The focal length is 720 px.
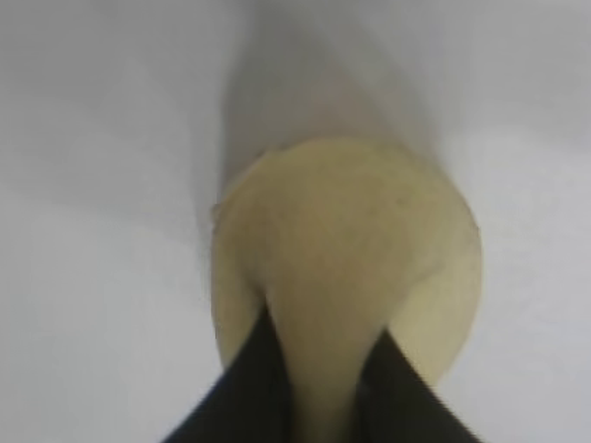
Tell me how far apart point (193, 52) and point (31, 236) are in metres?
0.058

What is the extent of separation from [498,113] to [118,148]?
0.079m

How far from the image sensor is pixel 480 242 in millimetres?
150

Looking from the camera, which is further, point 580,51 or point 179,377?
point 179,377

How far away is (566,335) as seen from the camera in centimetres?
15.9

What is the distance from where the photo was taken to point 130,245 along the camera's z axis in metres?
0.163

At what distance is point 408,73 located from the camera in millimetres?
139

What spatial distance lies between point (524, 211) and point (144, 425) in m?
0.104

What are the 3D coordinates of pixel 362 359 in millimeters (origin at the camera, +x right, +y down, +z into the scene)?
(9, 18, 99)

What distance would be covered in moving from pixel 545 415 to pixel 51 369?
116mm

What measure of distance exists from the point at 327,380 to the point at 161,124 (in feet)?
0.247

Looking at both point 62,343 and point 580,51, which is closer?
point 580,51

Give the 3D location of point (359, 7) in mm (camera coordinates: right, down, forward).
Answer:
(12, -41, 135)

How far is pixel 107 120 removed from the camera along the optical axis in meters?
0.152

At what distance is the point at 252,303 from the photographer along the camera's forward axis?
12.3 centimetres

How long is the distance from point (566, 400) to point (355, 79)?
88 mm

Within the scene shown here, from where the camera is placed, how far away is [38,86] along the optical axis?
0.485ft

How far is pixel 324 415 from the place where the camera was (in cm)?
9.6

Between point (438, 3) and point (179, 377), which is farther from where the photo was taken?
point (179, 377)

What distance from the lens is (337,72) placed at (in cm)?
14.0

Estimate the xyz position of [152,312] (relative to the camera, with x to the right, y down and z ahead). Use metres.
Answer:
(-0.033, 0.021, 0.169)
